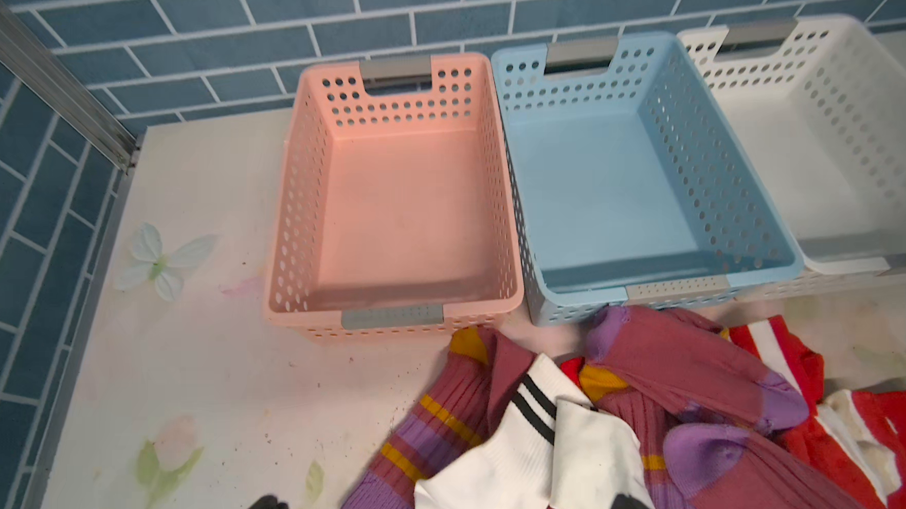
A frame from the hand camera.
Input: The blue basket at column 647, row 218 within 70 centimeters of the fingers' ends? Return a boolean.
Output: true
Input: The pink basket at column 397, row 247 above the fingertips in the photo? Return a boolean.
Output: true
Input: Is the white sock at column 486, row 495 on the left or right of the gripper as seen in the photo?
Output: right
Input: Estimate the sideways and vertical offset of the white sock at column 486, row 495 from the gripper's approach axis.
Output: right by 2.8 centimeters, then down by 16.1 centimeters
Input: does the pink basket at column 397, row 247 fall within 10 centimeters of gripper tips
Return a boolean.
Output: false
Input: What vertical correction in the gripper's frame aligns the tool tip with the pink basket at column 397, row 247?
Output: down by 3.6 centimeters
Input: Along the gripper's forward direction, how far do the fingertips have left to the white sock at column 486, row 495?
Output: about 11.5 centimeters
